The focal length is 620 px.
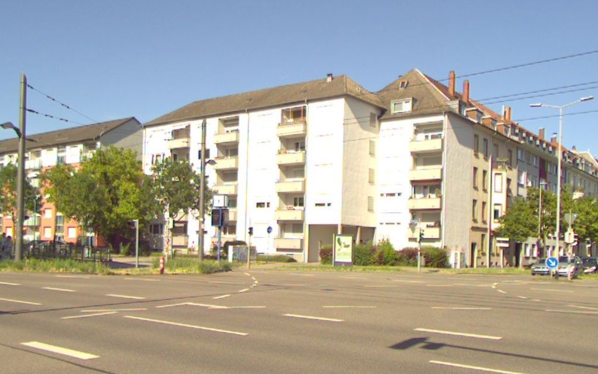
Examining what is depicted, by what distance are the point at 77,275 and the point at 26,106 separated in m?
9.01

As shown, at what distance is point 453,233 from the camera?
205 ft

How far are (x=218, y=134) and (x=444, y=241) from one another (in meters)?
24.8

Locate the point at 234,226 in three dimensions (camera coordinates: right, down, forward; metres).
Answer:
(-6.68, 3.93, 64.32)

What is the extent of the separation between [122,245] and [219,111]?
18.5 metres

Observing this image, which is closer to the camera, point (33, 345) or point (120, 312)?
point (33, 345)

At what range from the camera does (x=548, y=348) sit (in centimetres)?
946

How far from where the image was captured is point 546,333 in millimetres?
11120

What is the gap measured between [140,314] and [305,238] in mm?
48480

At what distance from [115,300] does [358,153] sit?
4893 cm

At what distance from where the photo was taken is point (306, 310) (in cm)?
1305

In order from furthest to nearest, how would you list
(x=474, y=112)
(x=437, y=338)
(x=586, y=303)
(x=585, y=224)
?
1. (x=585, y=224)
2. (x=474, y=112)
3. (x=586, y=303)
4. (x=437, y=338)

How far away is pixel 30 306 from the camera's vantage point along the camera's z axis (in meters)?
11.9

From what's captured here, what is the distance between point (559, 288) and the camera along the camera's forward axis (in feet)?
77.8

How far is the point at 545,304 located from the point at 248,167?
49.1 metres

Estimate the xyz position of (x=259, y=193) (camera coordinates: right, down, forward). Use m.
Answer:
(-4.12, 0.63, 63.15)

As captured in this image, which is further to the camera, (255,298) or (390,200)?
(390,200)

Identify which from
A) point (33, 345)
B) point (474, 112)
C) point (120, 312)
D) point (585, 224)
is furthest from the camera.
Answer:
point (585, 224)

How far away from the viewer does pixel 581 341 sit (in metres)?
10.1

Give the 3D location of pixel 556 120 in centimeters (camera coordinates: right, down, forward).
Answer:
(1459, -359, 3869)

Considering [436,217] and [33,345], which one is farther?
[436,217]

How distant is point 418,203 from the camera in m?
60.6

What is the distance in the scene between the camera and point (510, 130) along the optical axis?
8184 centimetres
